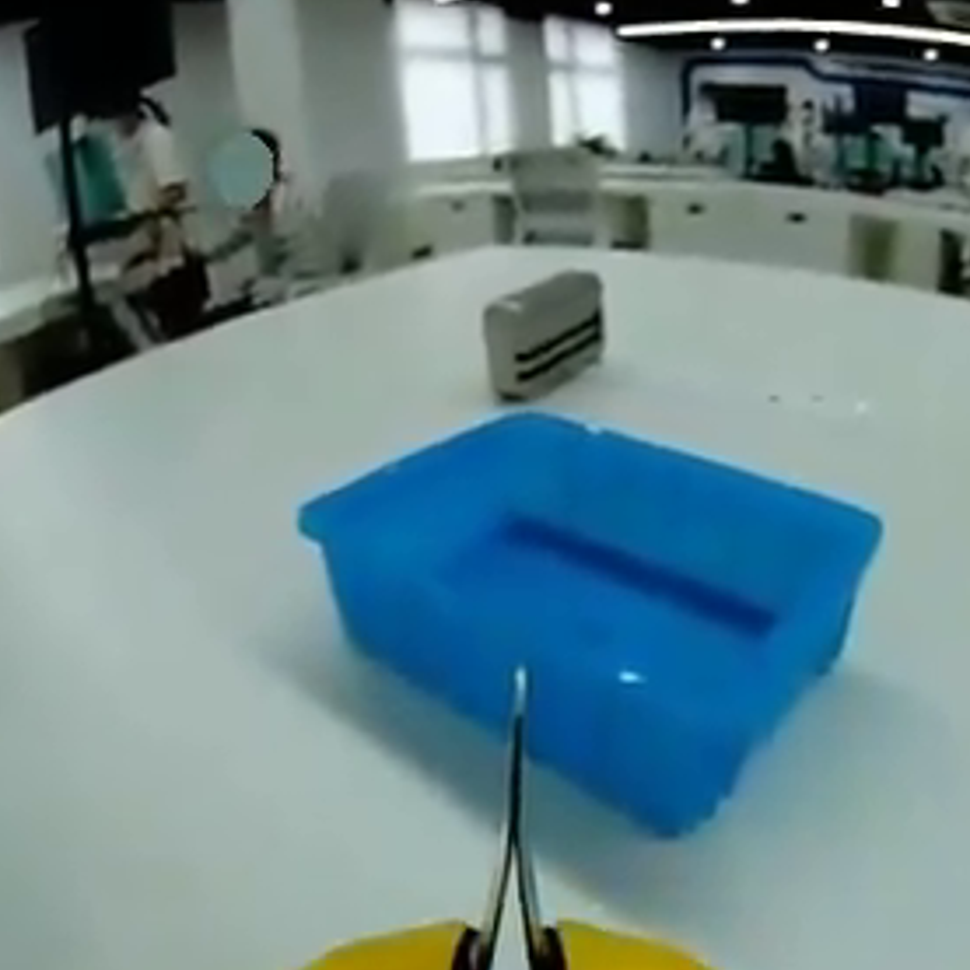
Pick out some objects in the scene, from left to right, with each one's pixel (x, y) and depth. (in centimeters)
- gray box: [544, 334]; 47.5 cm
- office chair: [558, 194]; 273.9 cm
- blue plastic bin: [667, 611]; 27.4 cm
- computer monitor: [733, 103]; 456.8 cm
- computer monitor: [877, 103]; 408.8 cm

